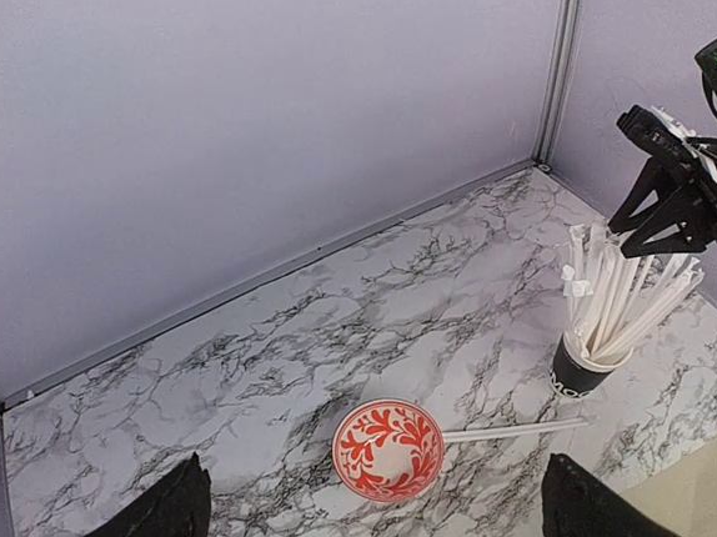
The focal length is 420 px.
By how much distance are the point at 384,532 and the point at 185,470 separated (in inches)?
15.47

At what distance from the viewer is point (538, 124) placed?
810 millimetres

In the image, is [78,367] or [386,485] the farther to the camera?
[78,367]

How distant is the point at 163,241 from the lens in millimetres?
545

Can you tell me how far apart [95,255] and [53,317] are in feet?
0.43

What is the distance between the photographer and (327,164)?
614mm

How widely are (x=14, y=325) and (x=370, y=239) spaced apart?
586 mm

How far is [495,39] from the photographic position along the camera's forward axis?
0.61 metres

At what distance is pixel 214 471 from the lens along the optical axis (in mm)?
448

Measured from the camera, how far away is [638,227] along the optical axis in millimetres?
304

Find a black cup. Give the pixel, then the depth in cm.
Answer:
[582,372], 41.4 cm

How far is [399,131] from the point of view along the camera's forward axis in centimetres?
64.4

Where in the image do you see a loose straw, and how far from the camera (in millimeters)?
(514, 431), 455 millimeters

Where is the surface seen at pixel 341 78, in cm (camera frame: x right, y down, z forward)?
(-2.4, -25.8, 53.4)

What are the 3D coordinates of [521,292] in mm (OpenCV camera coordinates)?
(244, 37, 600)

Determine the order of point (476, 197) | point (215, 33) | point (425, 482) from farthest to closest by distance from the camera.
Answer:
point (476, 197) > point (215, 33) > point (425, 482)

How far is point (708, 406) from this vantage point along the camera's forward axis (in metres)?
0.43

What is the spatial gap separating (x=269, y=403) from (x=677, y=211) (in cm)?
49.0

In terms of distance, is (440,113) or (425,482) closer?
(425,482)
